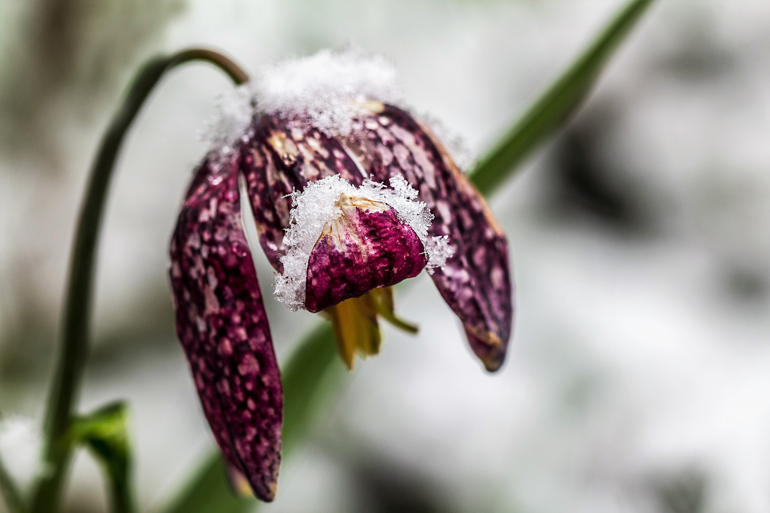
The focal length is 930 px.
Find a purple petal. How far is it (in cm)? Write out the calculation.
Position in the image: (228, 327)
Edges: (198, 171), (260, 498)
Span in the image = sqrt((260 - 198)^2 + (498 - 171)^2) = 333 px
True span: about 3.2 cm
Depth = focal length * true span / span in the image = 930 * 3.2 / 333 = 8.9 cm
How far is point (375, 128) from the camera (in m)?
0.094
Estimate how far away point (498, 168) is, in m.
0.123
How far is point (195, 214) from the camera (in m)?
0.092
